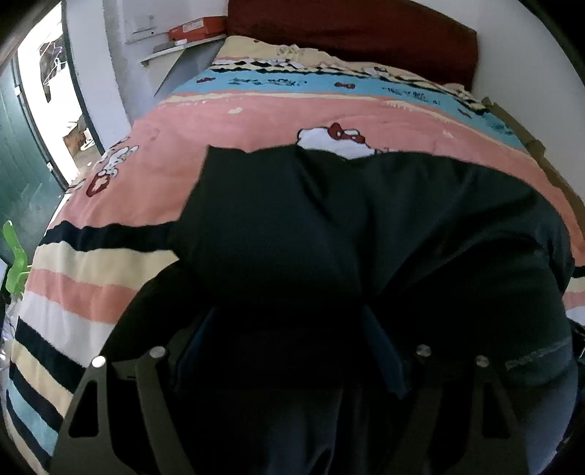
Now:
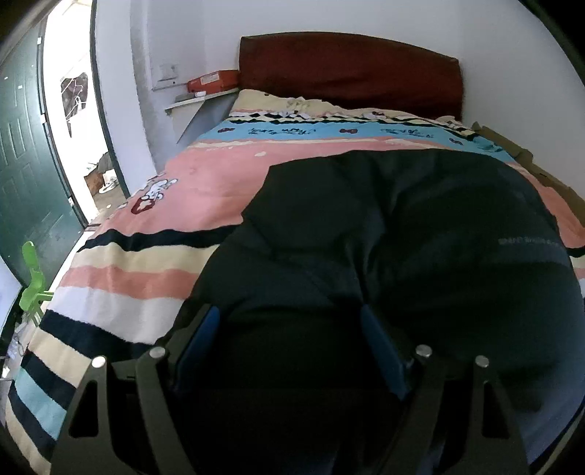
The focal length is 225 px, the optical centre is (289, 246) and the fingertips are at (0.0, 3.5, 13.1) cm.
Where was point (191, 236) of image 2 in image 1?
[136, 234]
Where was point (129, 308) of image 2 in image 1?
[78, 333]
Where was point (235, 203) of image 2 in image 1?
[183, 188]
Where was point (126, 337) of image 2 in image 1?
[81, 363]
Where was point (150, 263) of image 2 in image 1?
[94, 273]
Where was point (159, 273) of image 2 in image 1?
[102, 288]
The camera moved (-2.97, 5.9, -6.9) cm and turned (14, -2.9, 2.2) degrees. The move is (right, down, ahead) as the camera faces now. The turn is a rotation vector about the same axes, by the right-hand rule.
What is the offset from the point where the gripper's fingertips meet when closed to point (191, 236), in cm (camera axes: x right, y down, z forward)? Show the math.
Match in image 1: (136, 234)
Lens distortion: large, but it has little effect on this depth
Without the rotation = (136, 234) rotated by (-14, 2.9, -2.2) degrees = (150, 295)
Parallax in y = 295 - 236 = 59 px
Pixels from centre = 295 - 246 = 49 px
Depth = (focal length * move down - pixels from centre * move ahead) / parallax = (225 * 5.9 - 49 * (-6.9)) / 59 = (1327.5 - (-338.1)) / 59 = 1665.6 / 59 = 28.2 cm
Right of the camera ≈ -13.2 cm
Down from the camera ≈ -1.4 cm
Offset = (right, down, depth) - fingertips = (-13.2, -1.4, 28.2) - (0.0, 3.5, 13.1) = (-13.2, -4.9, 15.1) cm
Between the fingers? no
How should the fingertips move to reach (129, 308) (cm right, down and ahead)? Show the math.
Match in image 1: (78, 333)
Lens distortion: too large to triangulate
Depth ≈ 19.0 cm
Right of the camera ≈ -17.1 cm
Down from the camera ≈ 6.7 cm
Offset = (right, down, depth) - fingertips = (-17.1, 6.7, 19.0) - (0.0, 3.5, 13.1) = (-17.1, 3.2, 5.9) cm
Between the fingers? no
